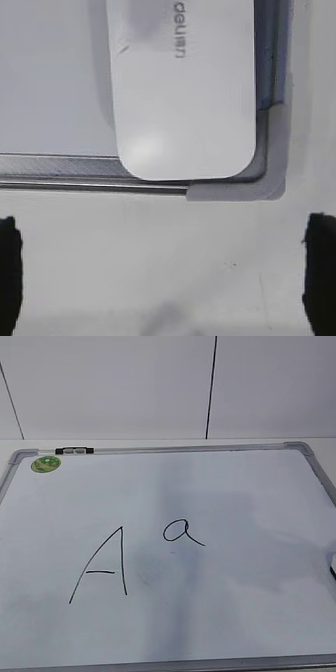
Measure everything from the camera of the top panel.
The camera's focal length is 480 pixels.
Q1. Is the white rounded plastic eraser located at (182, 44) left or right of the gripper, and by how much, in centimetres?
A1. right: 1.3 cm

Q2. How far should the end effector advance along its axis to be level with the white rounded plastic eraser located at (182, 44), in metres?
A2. 0.133 m

